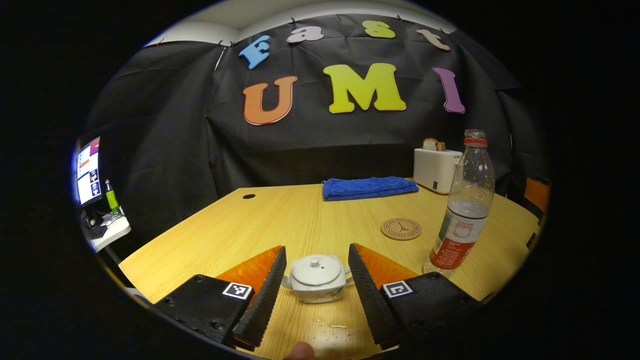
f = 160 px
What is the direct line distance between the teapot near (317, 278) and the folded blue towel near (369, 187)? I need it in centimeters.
43.6
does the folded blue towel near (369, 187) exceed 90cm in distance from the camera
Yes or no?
no
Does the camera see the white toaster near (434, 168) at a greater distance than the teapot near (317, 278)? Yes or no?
yes
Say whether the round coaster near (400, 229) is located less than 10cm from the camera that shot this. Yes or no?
no
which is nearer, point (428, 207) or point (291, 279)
point (291, 279)
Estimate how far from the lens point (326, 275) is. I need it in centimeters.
12.7
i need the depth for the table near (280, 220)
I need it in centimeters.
39.2
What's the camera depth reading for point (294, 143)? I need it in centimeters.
68.4
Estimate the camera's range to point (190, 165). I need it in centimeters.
64.1
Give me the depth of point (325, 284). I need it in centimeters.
12.1
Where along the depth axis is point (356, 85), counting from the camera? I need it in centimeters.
56.8
